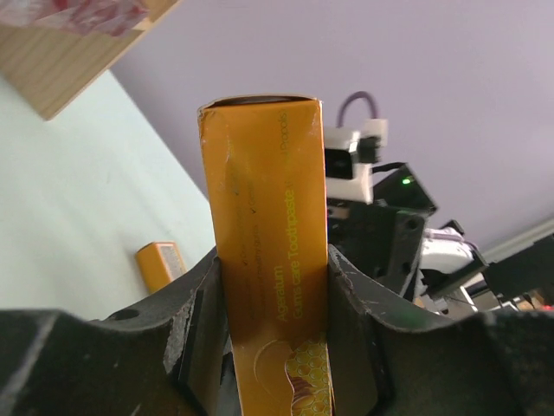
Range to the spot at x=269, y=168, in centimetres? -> 10.6 cm
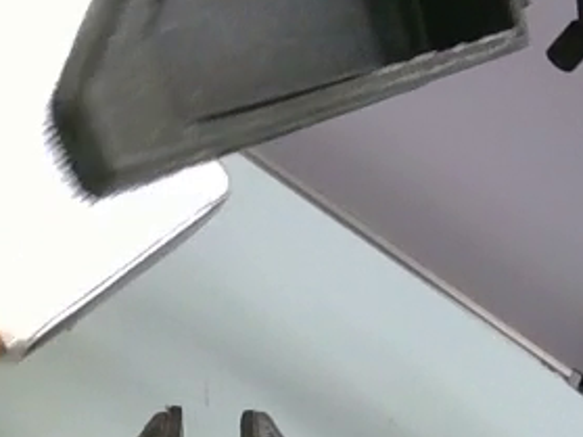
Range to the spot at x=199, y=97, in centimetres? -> 10.5 cm
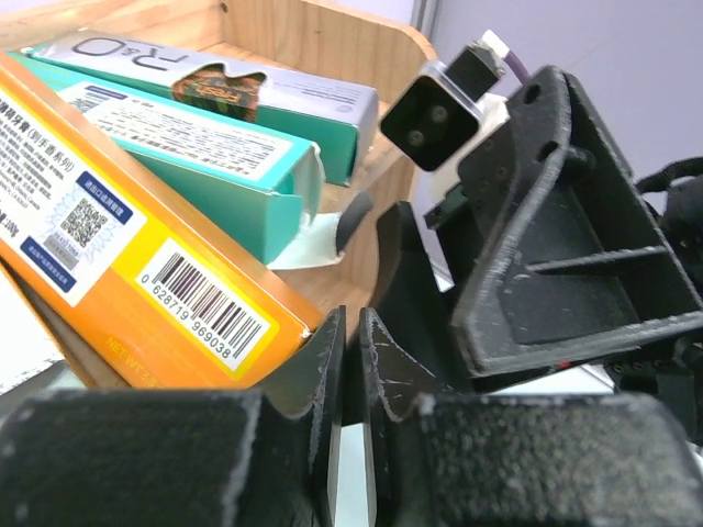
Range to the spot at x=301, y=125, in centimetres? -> 22.6 cm
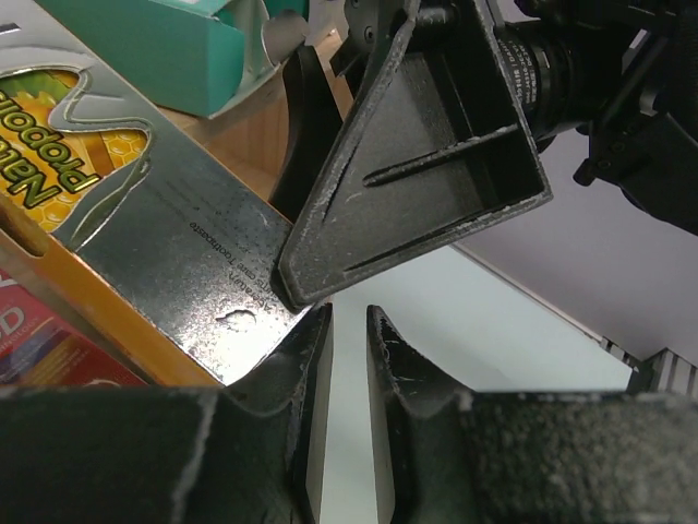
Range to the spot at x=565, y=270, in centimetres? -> 74.5 cm
